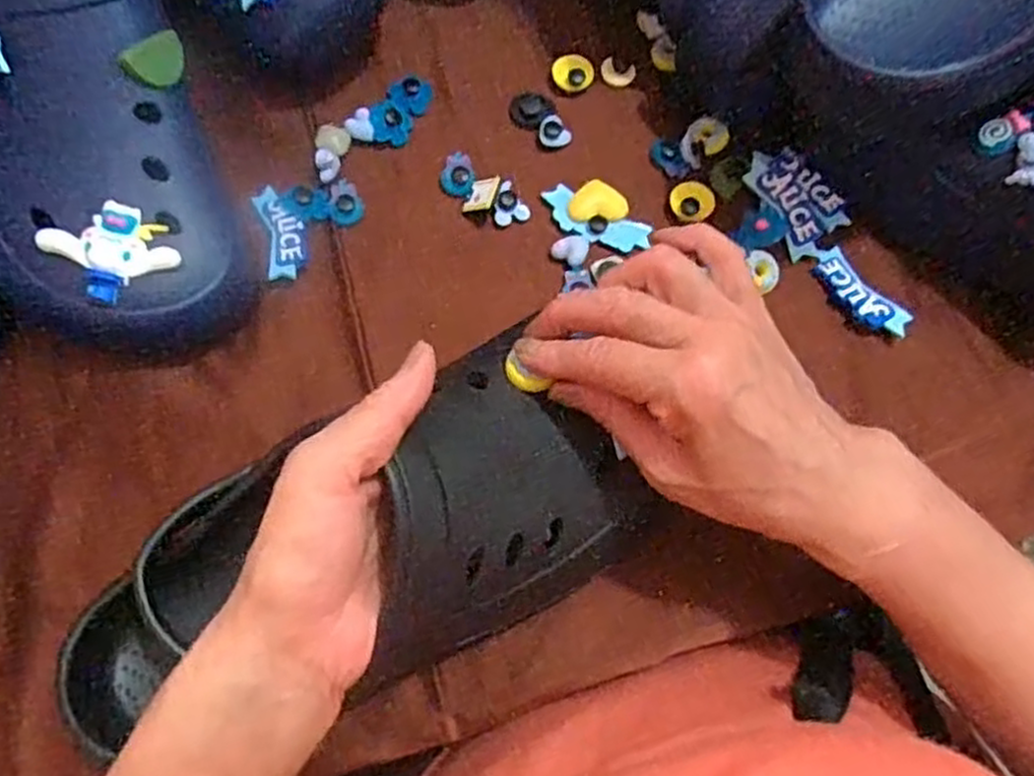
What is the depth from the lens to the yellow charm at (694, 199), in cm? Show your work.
Opposite edges: (668, 201), (716, 201)
Actual span across the view ≈ 2.7 cm
Span in the image = 716 − 668 = 48 px
Focal length ≈ 780 px
Depth = focal length × actual span ÷ span in the image = 780 × 2.7 ÷ 48 = 43.9 cm
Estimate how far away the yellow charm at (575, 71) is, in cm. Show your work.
Opposite edges: (550, 74), (595, 74)
Actual span across the view ≈ 2.6 cm
Span in the image = 595 − 550 = 45 px
Depth = focal length × actual span ÷ span in the image = 780 × 2.6 ÷ 45 = 45.1 cm
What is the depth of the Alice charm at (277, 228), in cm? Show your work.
Opposite edges: (270, 186), (291, 280)
Actual span across the view ≈ 5.2 cm
Span in the image = √((291 − 270)² + (280 − 186)²) = 96 px
Depth = focal length × actual span ÷ span in the image = 780 × 5.2 ÷ 96 = 42.2 cm
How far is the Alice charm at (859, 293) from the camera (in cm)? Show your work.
Opposite edges: (817, 254), (905, 335)
Actual span across the view ≈ 6.3 cm
Span in the image = √((905 − 817)² + (335 − 254)²) = 120 px
Depth = focal length × actual span ÷ span in the image = 780 × 6.3 ÷ 120 = 41.0 cm
